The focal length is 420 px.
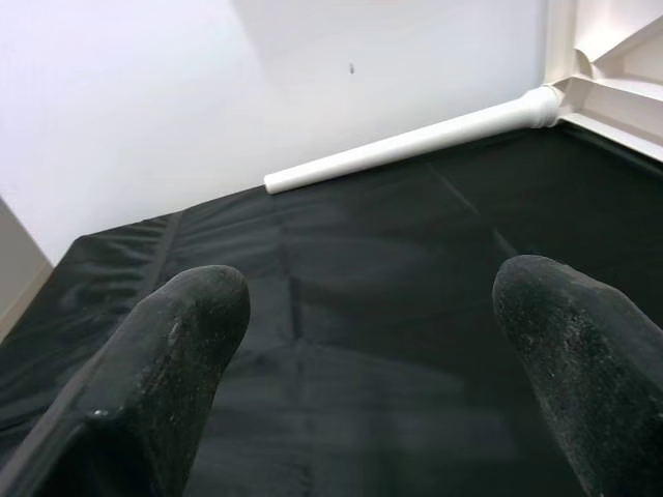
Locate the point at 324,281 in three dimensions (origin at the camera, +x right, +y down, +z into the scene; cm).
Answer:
(-1.2, 2.8, 36.4)

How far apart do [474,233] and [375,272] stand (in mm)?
98

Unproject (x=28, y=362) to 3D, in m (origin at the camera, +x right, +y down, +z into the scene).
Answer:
(-0.277, 0.101, 0.367)

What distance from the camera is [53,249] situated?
1.981ft

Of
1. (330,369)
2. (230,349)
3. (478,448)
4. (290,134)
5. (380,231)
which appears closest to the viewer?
(230,349)

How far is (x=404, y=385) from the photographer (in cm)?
25.9

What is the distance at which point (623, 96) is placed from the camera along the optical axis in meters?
0.414

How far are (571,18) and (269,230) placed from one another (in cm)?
42.4

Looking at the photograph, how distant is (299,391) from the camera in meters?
0.271

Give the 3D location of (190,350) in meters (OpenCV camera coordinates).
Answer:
(-0.025, 0.017, 0.070)

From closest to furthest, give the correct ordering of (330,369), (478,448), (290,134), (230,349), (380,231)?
1. (230,349)
2. (478,448)
3. (330,369)
4. (380,231)
5. (290,134)

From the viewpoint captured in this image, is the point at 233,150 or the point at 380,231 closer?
the point at 380,231

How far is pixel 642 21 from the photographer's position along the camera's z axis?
37.7cm

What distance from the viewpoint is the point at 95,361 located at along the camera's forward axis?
2.41 inches

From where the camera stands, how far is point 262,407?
0.266 m

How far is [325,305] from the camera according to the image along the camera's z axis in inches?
13.20

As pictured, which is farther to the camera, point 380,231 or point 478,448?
point 380,231

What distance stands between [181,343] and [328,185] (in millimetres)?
475

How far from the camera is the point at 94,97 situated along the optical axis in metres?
0.515

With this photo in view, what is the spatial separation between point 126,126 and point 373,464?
507mm

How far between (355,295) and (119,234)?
391 mm

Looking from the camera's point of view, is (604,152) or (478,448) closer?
(478,448)

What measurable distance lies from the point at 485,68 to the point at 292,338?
1.482ft
